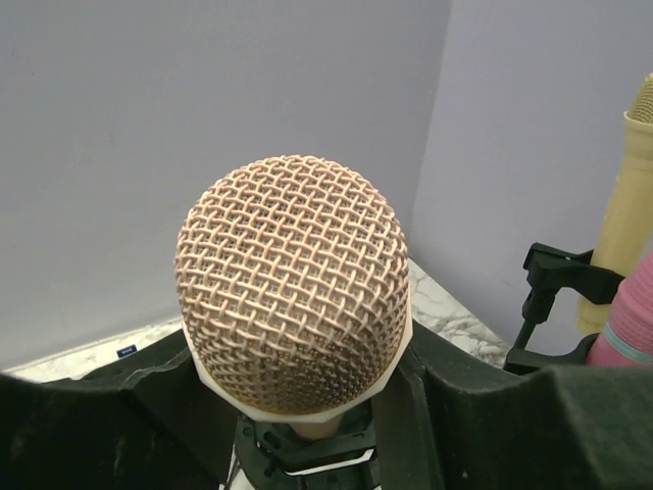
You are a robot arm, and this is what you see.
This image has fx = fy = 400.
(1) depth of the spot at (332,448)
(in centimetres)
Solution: Around 21.5 centimetres.
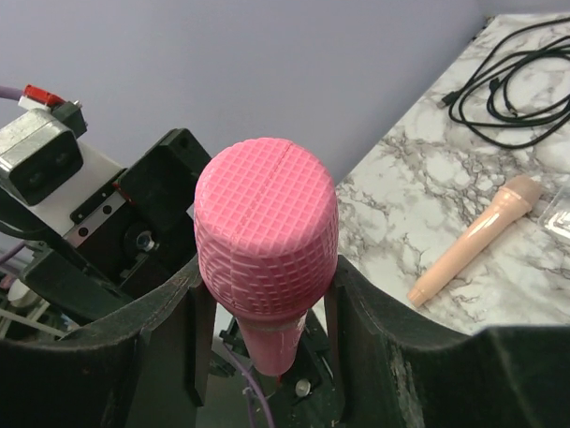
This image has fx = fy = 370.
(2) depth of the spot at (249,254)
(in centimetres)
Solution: Around 8.5 centimetres.
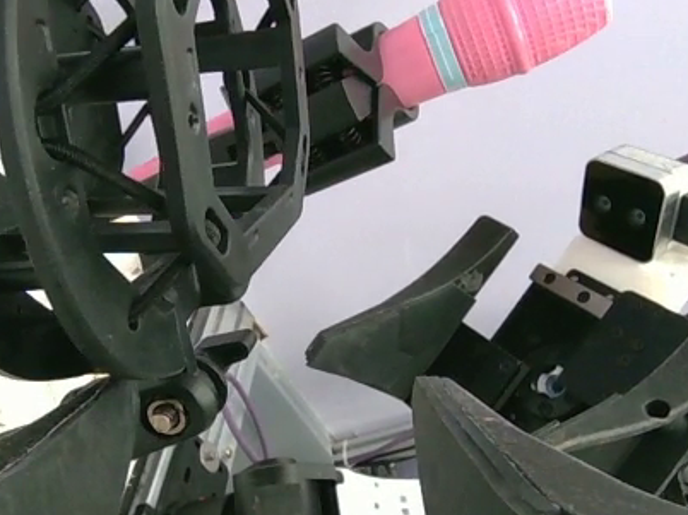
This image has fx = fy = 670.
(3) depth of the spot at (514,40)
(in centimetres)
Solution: Around 27.2 centimetres.
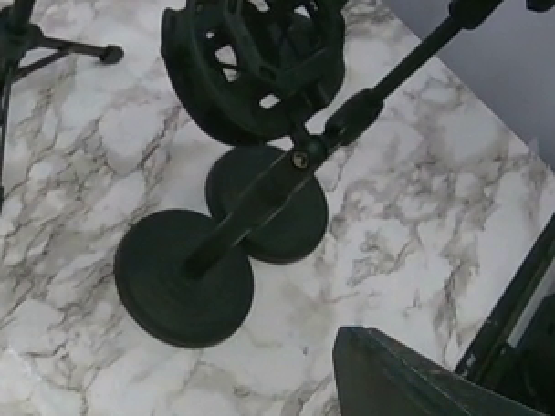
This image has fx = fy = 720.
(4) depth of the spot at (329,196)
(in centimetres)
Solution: Around 65.5 centimetres.
